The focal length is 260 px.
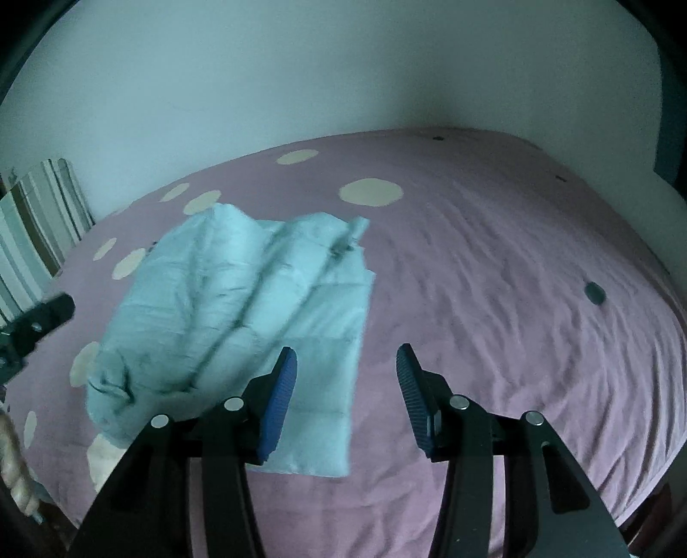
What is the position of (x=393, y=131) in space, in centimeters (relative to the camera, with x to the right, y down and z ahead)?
(13.0, -43.0, 64.4)

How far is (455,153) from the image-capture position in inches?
19.85

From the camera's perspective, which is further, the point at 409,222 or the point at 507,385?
the point at 409,222

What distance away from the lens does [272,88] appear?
54.7 centimetres

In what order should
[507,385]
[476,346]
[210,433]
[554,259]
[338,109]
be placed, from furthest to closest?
[338,109]
[554,259]
[476,346]
[507,385]
[210,433]

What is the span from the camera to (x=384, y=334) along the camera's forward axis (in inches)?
9.39

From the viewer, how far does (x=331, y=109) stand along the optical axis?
608mm

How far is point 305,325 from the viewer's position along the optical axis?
7.43 inches

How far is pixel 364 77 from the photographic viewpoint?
545 mm

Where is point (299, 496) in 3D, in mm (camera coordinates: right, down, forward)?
(-35, 157, 149)

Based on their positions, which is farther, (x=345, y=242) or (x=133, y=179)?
(x=133, y=179)

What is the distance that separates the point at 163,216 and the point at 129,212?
1.024ft

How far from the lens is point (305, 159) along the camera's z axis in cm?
56.0

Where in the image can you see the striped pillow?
(39,232)

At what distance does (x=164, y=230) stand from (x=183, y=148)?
0.362 m

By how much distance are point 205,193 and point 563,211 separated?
0.746m

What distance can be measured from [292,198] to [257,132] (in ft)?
1.250

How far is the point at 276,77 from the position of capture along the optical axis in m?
0.525
